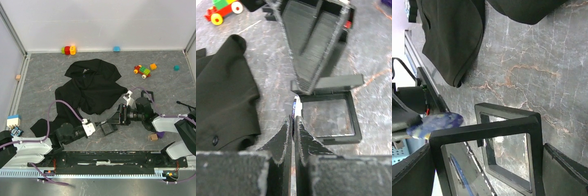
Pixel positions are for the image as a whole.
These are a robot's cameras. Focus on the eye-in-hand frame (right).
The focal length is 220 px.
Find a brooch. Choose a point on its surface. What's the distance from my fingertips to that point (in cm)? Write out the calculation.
Where the fingertips would meet: at (488, 147), depth ~ 15.0 cm
Brooch: at (435, 123), depth ~ 16.4 cm
Ahead = object depth - fingertip depth = 16.4 - 15.0 = 1.4 cm
Right of the fingertips ~ -4.0 cm
Down from the fingertips ~ -1.6 cm
Total distance = sqrt(ahead**2 + right**2 + down**2) = sqrt(1.4**2 + (-4.0)**2 + (-1.6)**2) = 4.5 cm
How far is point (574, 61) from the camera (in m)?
0.154
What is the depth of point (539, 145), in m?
0.141
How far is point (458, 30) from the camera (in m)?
0.280
